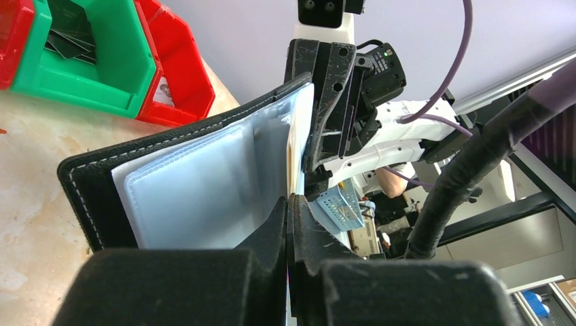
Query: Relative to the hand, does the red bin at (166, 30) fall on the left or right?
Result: left
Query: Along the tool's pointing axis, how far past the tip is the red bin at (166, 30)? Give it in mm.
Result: 371
